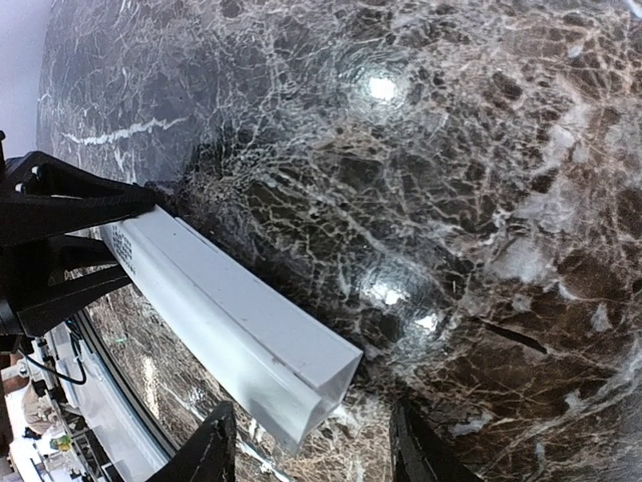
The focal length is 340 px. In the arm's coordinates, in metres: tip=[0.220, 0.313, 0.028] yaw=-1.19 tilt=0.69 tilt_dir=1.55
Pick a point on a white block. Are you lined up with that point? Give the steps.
White block: at (284, 366)
Where the gripper would land if lowered vertically: (312, 416)
Offset right in the picture ≈ -0.004 m
Offset up in the picture ≈ 0.021 m
Picture right, in the arm's axes = (cos(yaw), sin(yaw)) = (cos(-1.19), sin(-1.19)) = (0.372, -0.928)
Picture up, in the arm's axes = (-sin(yaw), cos(yaw)) = (0.928, 0.372)
Move = offset right · picture right + offset up · picture up = -0.004 · (0.372, -0.928) + 0.021 · (0.928, 0.372) = (0.018, 0.012) m
Goal = tip + move = (0.220, 0.313) + (0.018, 0.012) = (0.238, 0.325) m
Length of the move = √(0.018² + 0.012²) = 0.022 m
Lined up (within 0.02 m)? 0.022 ≥ 0.02, so no
